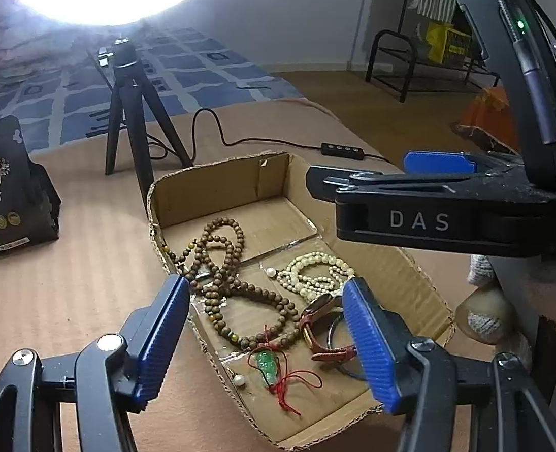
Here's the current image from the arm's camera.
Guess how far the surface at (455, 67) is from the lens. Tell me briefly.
The scene depth at the surface at (455, 67) is 1.795 metres.
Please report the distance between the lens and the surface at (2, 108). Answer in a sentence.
In camera coordinates, the surface at (2, 108) has a depth of 0.529 metres.
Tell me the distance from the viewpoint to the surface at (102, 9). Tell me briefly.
The scene depth at the surface at (102, 9) is 0.200 metres.
